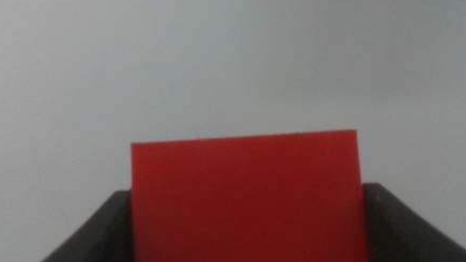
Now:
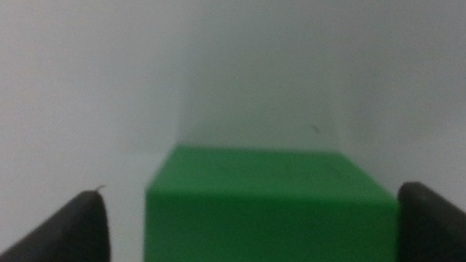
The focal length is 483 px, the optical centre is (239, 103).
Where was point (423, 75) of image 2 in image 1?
out of view
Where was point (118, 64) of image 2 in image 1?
out of view
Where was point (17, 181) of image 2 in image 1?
out of view
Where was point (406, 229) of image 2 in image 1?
on the gripper
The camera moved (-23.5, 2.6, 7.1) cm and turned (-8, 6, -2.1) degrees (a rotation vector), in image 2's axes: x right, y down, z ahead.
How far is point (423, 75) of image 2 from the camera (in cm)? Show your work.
Same point in image 1: out of view, so can't triangulate
Depth by eye ~ 14.8 cm
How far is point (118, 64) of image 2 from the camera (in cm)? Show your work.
Same point in image 1: out of view, so can't triangulate
Depth by eye ~ 14.7 cm
